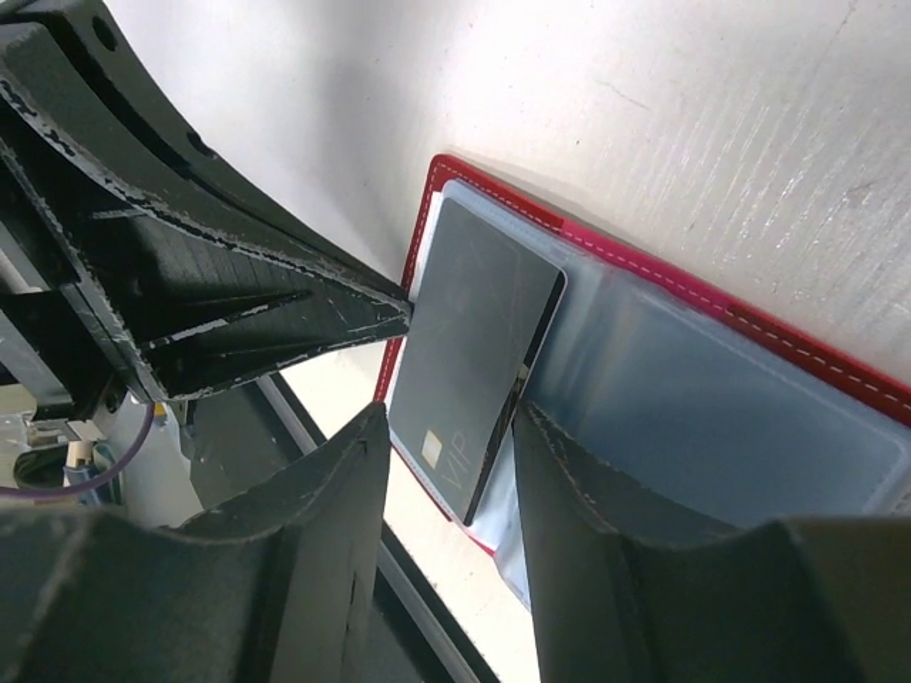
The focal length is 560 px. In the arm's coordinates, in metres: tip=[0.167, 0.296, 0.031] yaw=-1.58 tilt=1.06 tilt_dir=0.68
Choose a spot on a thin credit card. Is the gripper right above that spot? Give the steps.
Thin credit card: at (488, 298)
Where the gripper would land: (490, 405)
Error right in the image ~ 0.001 m
Error up in the image ~ 0.031 m
Image right, in the arm's axes = (cos(yaw), sin(yaw)) = (cos(-1.58), sin(-1.58)) = (-0.009, -1.000)
Image up, in the arm's axes = (-sin(yaw), cos(yaw)) = (1.000, -0.009)
Move = error right * image right + error up * image up = 0.001 * (-0.009, -1.000) + 0.031 * (1.000, -0.009) = (0.031, -0.001) m
New position = tip + move = (0.167, 0.296) + (0.031, -0.001) = (0.198, 0.295) m
Distance to move = sqrt(0.031**2 + (-0.001)**2) = 0.031 m
Lined up (within 0.02 m)? 0.031 >= 0.02, so no
